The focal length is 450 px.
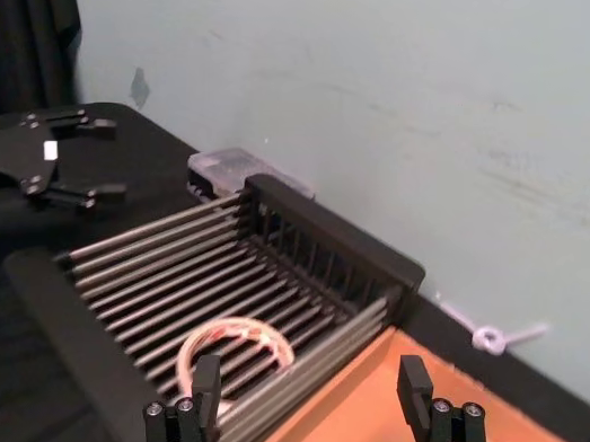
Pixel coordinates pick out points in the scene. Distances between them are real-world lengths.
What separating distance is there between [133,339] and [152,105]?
0.538 m

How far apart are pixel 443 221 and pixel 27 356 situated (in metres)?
0.392

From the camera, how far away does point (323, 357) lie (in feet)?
1.024

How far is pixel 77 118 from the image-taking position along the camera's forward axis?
1.367 feet

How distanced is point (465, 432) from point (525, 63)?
11.82 inches

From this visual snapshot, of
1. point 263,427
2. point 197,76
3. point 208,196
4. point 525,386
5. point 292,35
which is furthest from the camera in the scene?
point 197,76

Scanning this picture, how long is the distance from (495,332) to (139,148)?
1.885 feet

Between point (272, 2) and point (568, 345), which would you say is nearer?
point (568, 345)

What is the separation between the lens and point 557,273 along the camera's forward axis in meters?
0.372

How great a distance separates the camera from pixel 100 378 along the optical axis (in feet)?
0.839

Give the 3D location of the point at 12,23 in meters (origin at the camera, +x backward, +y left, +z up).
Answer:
(-0.874, 0.552, 0.388)

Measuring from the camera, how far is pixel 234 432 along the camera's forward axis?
0.258 metres

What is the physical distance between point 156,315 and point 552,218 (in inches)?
13.93

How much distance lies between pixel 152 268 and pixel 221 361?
0.118 m

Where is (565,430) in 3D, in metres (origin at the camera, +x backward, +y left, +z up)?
(-0.359, -0.224, -0.173)

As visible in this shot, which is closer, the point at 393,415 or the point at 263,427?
the point at 263,427

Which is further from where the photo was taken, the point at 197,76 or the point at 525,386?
the point at 197,76

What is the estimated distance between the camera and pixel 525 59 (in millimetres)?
341

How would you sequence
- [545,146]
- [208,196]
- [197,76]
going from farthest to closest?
[197,76] > [208,196] > [545,146]

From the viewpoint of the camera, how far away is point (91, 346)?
0.898 feet

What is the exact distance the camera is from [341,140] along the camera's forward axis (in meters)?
0.502

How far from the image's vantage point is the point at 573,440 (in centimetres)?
35.1

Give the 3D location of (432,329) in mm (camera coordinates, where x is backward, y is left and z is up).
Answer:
(-441, -138, -109)
